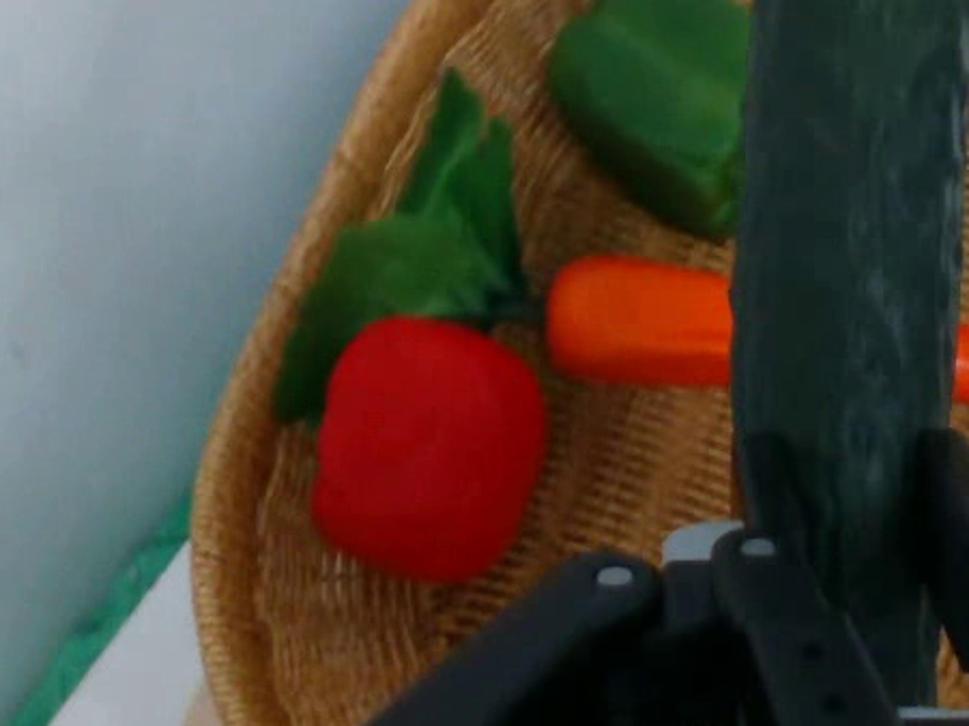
For the red tomato @ (435, 424) to get to the orange carrot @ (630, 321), it must be dragged across the image to the right.
In this photo, the way the green pepper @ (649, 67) must go, left or right, to reach the red tomato @ (435, 424) is left.
Vertical direction of the green pepper from the orange carrot in the frame: up
The answer for where the green pepper is vertically in the image relative to the red tomato @ (435, 424) is up.
